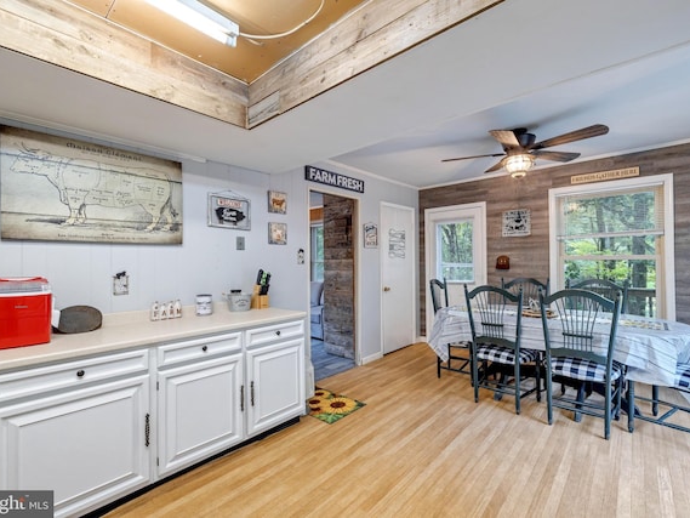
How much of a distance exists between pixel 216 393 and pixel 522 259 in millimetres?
3790

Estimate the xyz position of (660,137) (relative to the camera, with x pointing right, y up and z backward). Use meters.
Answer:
(3.06, 1.18, -3.06)

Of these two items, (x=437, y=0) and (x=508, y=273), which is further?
(x=508, y=273)

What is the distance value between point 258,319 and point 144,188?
1.24 meters

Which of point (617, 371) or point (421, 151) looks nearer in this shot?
point (617, 371)

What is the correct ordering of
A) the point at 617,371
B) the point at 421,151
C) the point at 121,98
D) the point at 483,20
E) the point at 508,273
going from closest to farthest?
the point at 483,20 < the point at 121,98 < the point at 617,371 < the point at 421,151 < the point at 508,273

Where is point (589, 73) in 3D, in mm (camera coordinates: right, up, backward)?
(1171, 886, -1520)

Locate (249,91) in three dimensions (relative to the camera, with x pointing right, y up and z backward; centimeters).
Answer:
(-61, 108, -214)

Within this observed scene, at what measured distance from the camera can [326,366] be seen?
13.3 feet

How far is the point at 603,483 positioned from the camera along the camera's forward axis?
1824mm

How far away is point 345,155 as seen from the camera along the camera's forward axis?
143 inches

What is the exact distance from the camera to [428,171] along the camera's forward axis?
13.8ft

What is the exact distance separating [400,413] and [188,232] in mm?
2291

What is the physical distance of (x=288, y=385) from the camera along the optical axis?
2533 mm

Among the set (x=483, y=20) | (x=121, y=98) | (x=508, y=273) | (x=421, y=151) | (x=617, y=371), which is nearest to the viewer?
(x=483, y=20)

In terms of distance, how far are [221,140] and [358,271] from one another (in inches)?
90.1

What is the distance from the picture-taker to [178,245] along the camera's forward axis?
2.59m

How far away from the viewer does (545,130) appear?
2.90 metres

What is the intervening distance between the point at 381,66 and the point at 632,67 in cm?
170

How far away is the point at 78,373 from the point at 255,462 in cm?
116

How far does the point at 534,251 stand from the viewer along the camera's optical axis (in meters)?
4.04

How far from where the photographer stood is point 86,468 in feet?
5.49

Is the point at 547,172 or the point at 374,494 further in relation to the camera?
the point at 547,172
